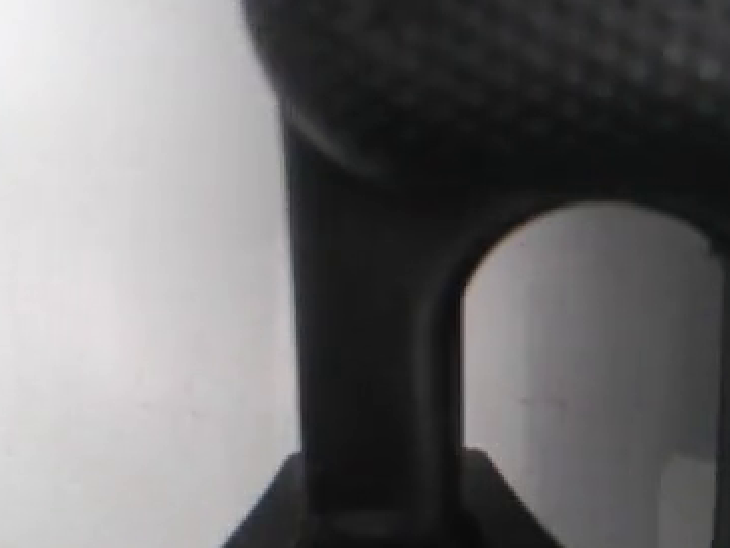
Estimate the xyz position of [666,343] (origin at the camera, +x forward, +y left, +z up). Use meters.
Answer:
(0.143, -0.043, -0.010)

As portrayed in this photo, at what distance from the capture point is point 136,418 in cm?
17.0

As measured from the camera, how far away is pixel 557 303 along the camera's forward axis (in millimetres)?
146

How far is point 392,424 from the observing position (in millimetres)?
87

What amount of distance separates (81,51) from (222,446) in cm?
6.8

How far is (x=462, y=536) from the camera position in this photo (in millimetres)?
94

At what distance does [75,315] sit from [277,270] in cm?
3.8

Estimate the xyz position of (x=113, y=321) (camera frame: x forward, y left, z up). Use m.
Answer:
(0.167, 0.042, -0.008)

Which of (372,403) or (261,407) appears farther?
(261,407)

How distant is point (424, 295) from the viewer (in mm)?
82

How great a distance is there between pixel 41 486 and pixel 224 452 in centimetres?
3.7

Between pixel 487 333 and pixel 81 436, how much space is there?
75mm

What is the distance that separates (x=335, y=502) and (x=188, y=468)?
0.084 m

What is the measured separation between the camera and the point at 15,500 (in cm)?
18.0

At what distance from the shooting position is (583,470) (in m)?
0.150

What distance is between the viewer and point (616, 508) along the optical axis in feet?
0.492

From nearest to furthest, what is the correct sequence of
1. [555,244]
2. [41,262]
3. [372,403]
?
[372,403] → [555,244] → [41,262]

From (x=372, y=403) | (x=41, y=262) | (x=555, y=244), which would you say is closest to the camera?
(x=372, y=403)

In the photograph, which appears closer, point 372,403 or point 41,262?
point 372,403

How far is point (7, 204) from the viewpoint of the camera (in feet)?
0.550

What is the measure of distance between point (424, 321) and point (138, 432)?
0.101m

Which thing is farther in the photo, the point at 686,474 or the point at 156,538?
the point at 156,538

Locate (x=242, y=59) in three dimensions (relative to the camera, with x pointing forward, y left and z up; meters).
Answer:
(0.151, 0.018, 0.032)
